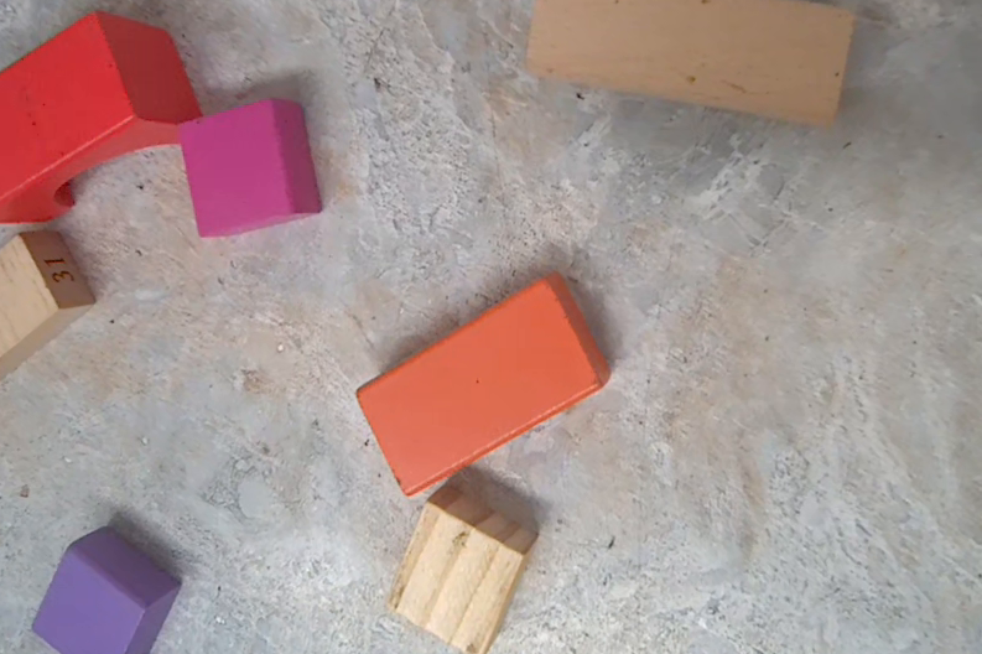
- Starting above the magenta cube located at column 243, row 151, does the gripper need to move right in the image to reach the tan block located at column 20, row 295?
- No.
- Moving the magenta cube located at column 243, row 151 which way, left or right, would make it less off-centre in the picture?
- Right.
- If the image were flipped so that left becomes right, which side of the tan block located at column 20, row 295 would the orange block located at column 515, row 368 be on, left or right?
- Left.
